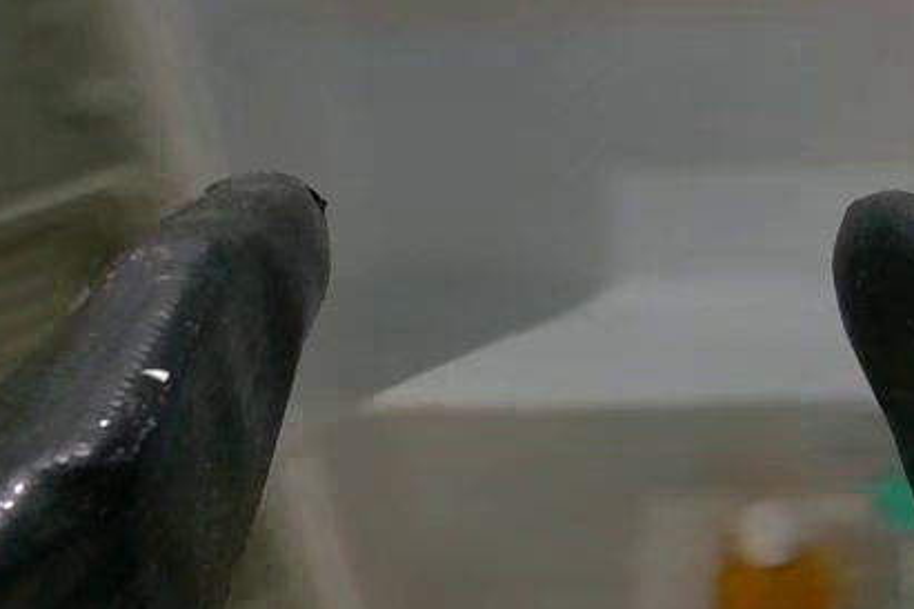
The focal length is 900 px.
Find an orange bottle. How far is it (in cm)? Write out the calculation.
Pixel: (775, 594)
Edges: (714, 593), (835, 593)
Size in pixels = 835 - 714 = 121 px
Real size ≈ 6.9 cm
Depth = focal length * real size / size in pixels = 900 * 6.9 / 121 = 51.3 cm
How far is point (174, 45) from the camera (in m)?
0.317
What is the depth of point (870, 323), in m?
0.094
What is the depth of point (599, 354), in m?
0.418
